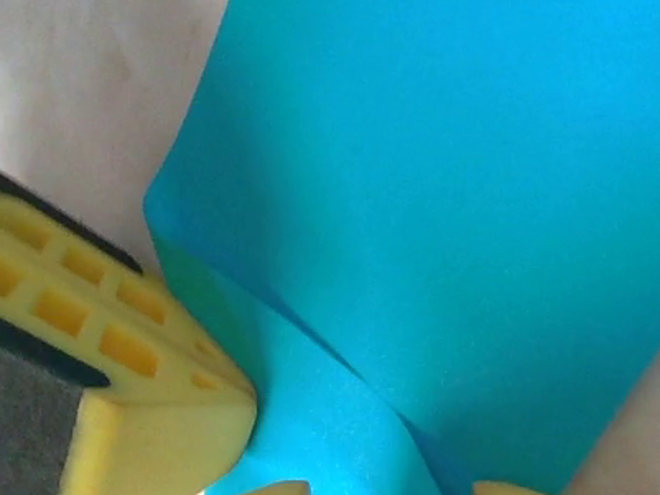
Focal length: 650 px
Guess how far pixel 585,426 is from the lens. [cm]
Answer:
8.6 cm, roughly.
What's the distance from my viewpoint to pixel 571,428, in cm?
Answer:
Its depth is about 8.7 cm.
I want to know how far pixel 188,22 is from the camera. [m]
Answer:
I'd say 0.133 m.
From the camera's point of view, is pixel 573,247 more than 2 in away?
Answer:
Yes
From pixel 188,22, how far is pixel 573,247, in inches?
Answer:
Looks like 3.5 in.
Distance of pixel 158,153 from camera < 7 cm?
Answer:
No
